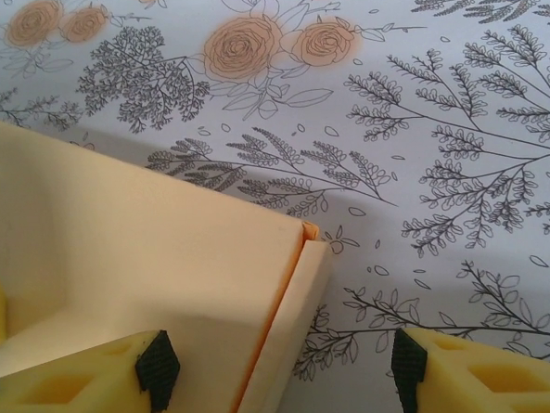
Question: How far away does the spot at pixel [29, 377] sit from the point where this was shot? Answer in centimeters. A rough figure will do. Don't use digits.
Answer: seven centimetres

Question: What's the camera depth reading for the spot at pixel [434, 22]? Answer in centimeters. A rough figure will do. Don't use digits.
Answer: sixteen centimetres

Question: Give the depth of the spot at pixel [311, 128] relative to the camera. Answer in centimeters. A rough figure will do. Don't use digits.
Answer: fifteen centimetres

